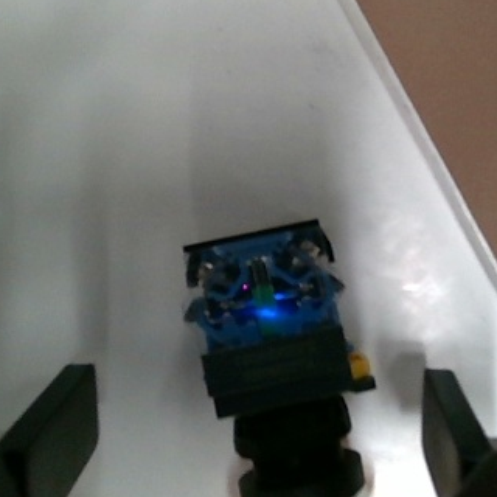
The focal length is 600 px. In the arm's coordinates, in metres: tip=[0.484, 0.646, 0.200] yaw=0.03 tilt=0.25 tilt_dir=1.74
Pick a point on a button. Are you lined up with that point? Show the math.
Button: pixel (271, 359)
Where the gripper would land: (265, 387)
Gap right in the image ~ 0.004 m
Gap up in the image ~ 0.012 m
Image right, in the arm's axes = (cos(yaw), sin(yaw)) = (cos(0.03), sin(0.03)) = (1.000, 0.030)
Image up, in the arm's axes = (-sin(yaw), cos(yaw)) = (-0.030, 1.000)
Move = gap right * image right + gap up * image up = 0.004 * (1.000, 0.030) + 0.012 * (-0.030, 1.000) = (0.004, 0.012) m
Goal = tip + move = (0.484, 0.646) + (0.004, 0.012) = (0.488, 0.658) m
Distance to move = sqrt(0.004**2 + 0.012**2) = 0.013 m
Lined up (within 0.02 m)? 0.013 < 0.02, so yes
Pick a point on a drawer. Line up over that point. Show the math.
Drawer: pixel (39, 104)
Where the gripper would land: (265, 387)
Gap right in the image ~ -0.065 m
Gap up in the image ~ 0.080 m
Image right, in the arm's axes = (cos(yaw), sin(yaw)) = (cos(0.03), sin(0.03)) = (1.000, 0.030)
Image up, in the arm's axes = (-sin(yaw), cos(yaw)) = (-0.030, 1.000)
Move = gap right * image right + gap up * image up = -0.065 * (1.000, 0.030) + 0.080 * (-0.030, 1.000) = (-0.067, 0.078) m
Goal = tip + move = (0.484, 0.646) + (-0.067, 0.078) = (0.417, 0.724) m
Distance to move = sqrt((-0.067)**2 + 0.078**2) = 0.103 m
Lined up already (within 0.02 m)? 0.103 >= 0.02, so no
